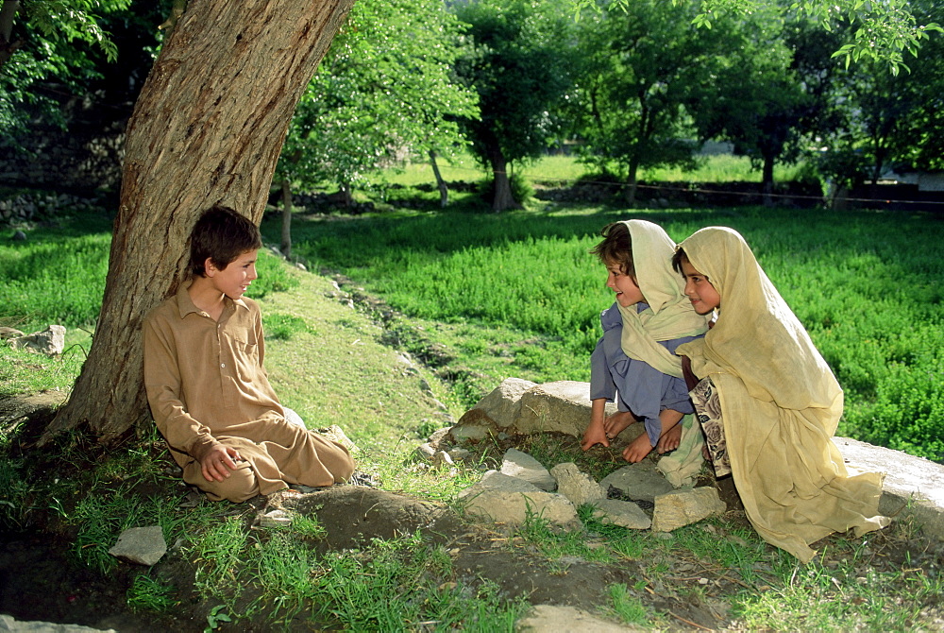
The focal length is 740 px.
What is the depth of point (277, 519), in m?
3.198
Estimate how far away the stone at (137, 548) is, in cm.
307.0
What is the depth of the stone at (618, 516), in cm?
340.2
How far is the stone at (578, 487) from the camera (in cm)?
359.4
